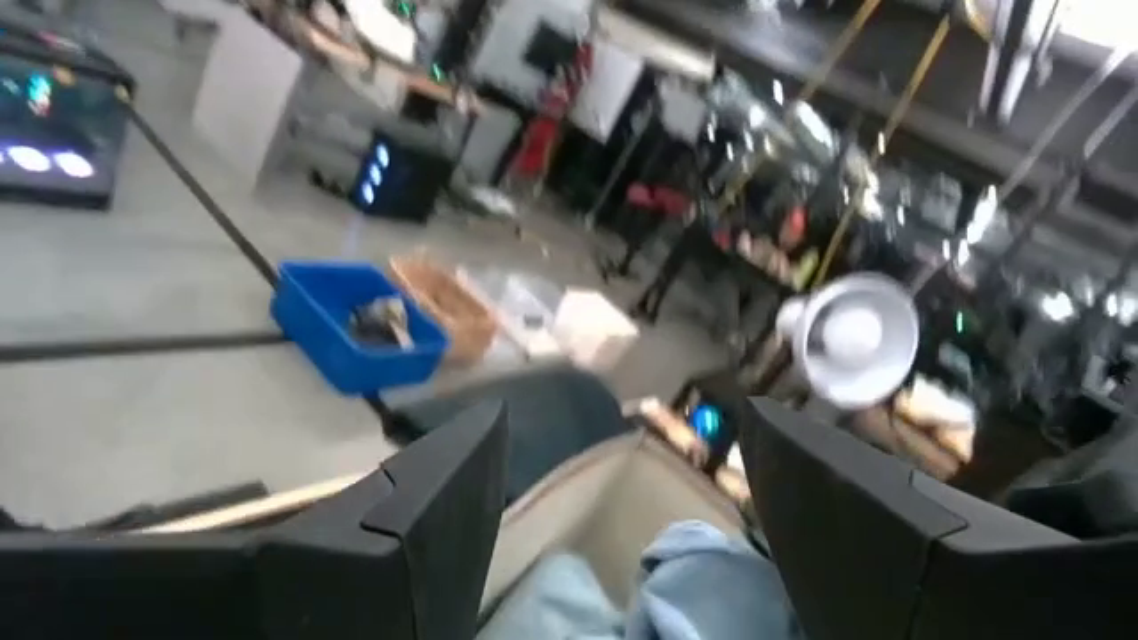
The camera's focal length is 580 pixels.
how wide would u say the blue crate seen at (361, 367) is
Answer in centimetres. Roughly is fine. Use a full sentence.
The true width of the blue crate seen at (361, 367) is 65 cm.

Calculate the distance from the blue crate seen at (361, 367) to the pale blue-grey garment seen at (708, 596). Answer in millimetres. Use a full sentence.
A straight line from the blue crate seen at (361, 367) to the pale blue-grey garment seen at (708, 596) would be 1836 mm long.

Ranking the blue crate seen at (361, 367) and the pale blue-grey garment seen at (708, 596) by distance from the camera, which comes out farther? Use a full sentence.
Given the blue crate seen at (361, 367) and the pale blue-grey garment seen at (708, 596), the farther one from the lens is the blue crate.

